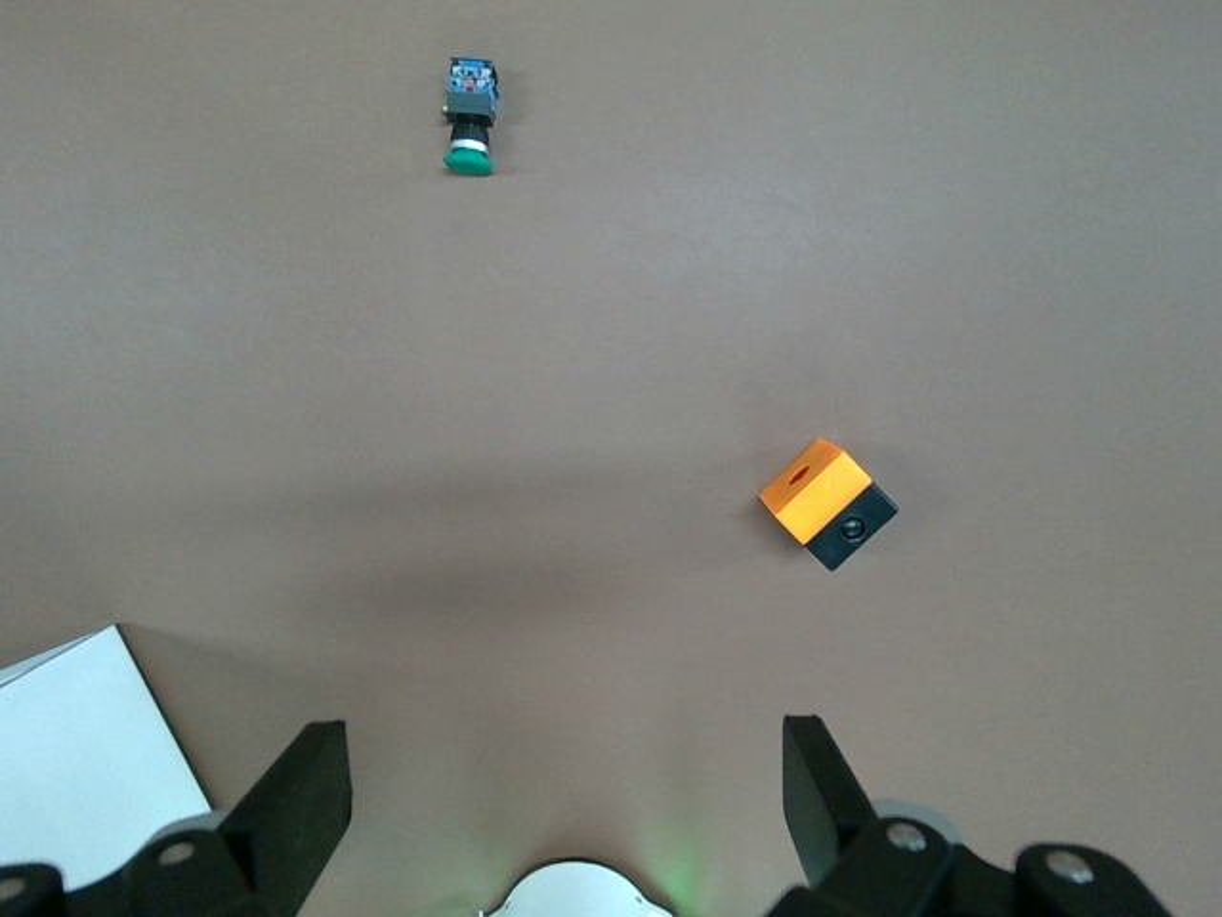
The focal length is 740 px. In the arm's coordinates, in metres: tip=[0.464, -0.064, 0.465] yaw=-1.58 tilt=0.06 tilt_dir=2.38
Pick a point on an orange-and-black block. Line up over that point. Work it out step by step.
Orange-and-black block: at (825, 497)
Spot straight below the gripper: (620, 441)
Offset right in the picture ≈ 0.157 m
Offset up in the picture ≈ -0.035 m
Picture right, in the arm's axes = (cos(yaw), sin(yaw)) = (cos(-1.58), sin(-1.58)) = (-0.009, -1.000)
Picture up, in the arm's axes = (-sin(yaw), cos(yaw)) = (1.000, -0.009)
Move = offset right × picture right + offset up × picture up = 0.157 × (-0.009, -1.000) + (-0.035) × (1.000, -0.009) = (-0.036, -0.157) m
New position = tip + move = (0.464, -0.064) + (-0.036, -0.157) = (0.428, -0.221) m
Distance to move = √((-0.036)² + (-0.157)²) = 0.161 m
Lined up already (within 0.02 m)? 0.161 ≥ 0.02, so no
